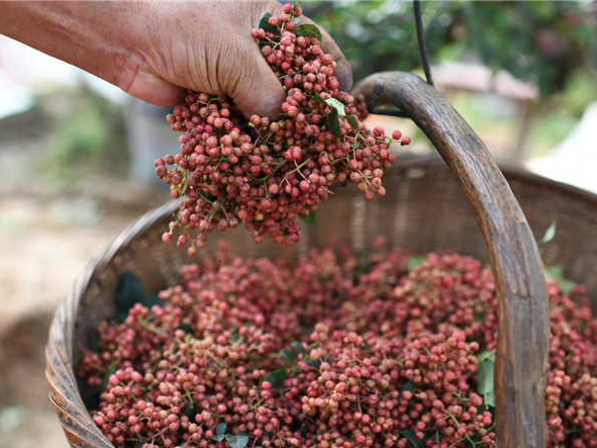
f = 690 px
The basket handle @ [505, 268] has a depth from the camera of 35.2 cm.
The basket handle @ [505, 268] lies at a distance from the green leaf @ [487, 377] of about 12.0 cm.
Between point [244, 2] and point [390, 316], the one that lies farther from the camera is point [390, 316].
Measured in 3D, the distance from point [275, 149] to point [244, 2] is 8.8 cm.
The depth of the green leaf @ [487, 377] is 44.8 cm.
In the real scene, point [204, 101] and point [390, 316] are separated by 22.6 cm, point to point.
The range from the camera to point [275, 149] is 40.4 cm.
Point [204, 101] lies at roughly 40.4 cm from the camera.
